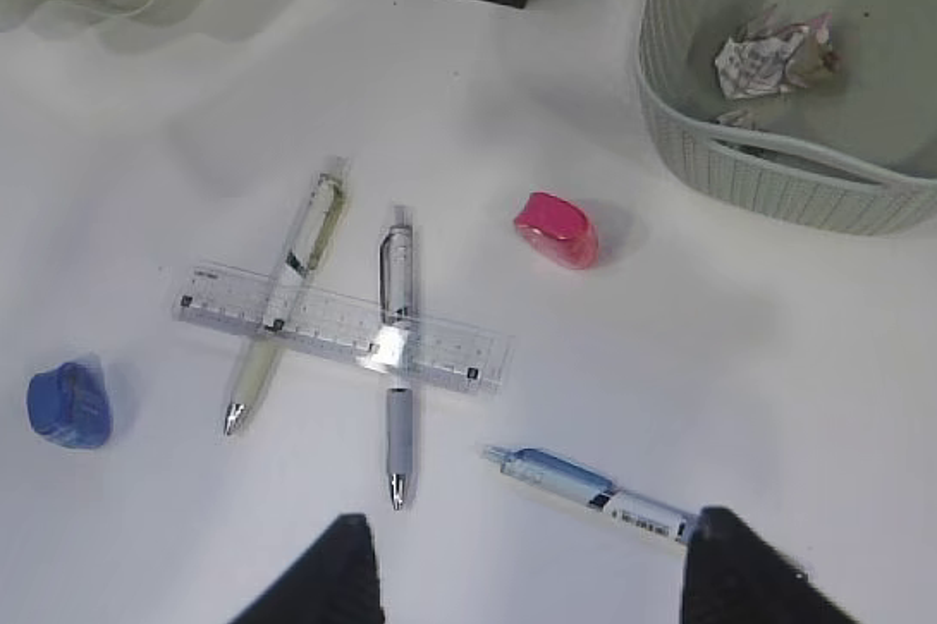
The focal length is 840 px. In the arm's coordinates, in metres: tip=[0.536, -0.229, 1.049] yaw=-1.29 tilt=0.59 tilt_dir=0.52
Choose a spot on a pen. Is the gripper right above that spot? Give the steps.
Pen: at (602, 499)
Spot straight below the gripper: (605, 499)
Offset right in the image ≈ -0.001 m
Offset up in the image ≈ 0.000 m
Image right, in the arm's axes = (cos(yaw), sin(yaw)) = (cos(-1.29), sin(-1.29)) = (0.277, -0.961)
Image up, in the arm's axes = (-sin(yaw), cos(yaw)) = (0.961, 0.277)
Move = offset right × image right + offset up × image up = -0.001 × (0.277, -0.961) + 0.000 × (0.961, 0.277) = (0.000, 0.001) m
New position = tip + move = (0.536, -0.229) + (0.000, 0.001) = (0.536, -0.228) m
Distance to move = √(0.000² + 0.001²) = 0.001 m
Lined up (within 0.02 m)? 0.001 < 0.02, so yes
